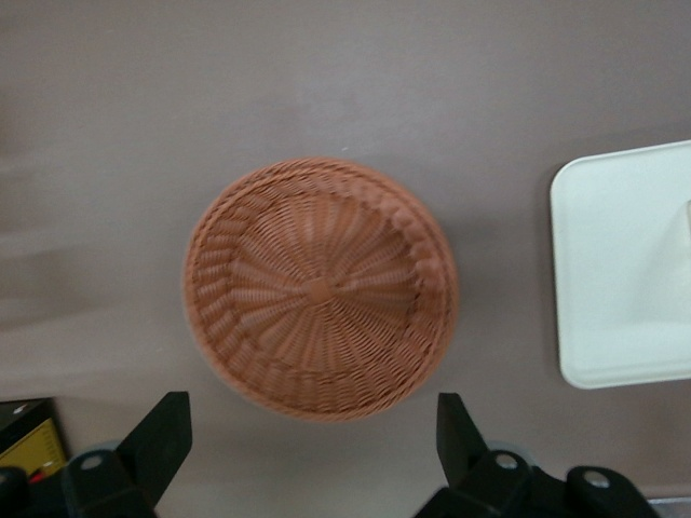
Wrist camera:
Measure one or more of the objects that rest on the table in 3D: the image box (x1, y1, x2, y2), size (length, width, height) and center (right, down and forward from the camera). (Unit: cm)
- brown wicker basket: [184, 158, 458, 421], [28.3, 28.1, 6.0], [-2.6, 3.8, 46.7] cm

